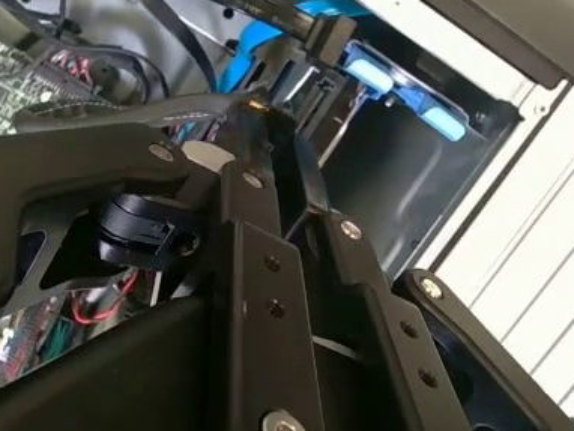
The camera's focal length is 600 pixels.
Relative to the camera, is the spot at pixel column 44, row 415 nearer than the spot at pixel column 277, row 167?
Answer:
Yes.
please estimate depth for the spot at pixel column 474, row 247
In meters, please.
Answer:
0.404
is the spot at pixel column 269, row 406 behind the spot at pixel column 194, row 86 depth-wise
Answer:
No.
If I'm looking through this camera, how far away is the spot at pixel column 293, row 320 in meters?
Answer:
0.087
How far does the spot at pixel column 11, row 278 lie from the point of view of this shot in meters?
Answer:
0.069
